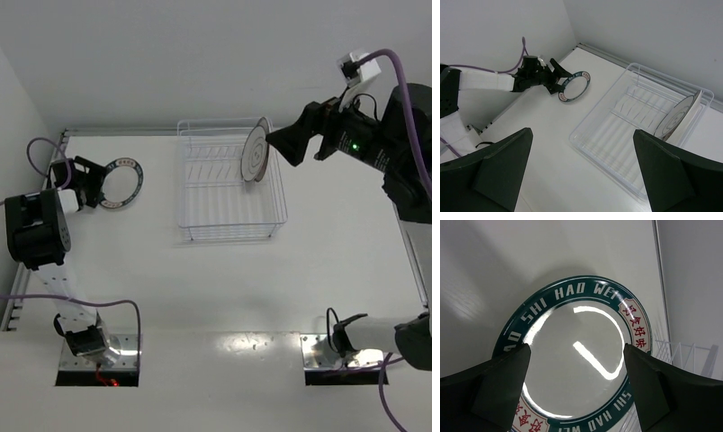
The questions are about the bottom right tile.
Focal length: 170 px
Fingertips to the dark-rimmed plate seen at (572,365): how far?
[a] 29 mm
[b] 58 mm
[b] 58 mm

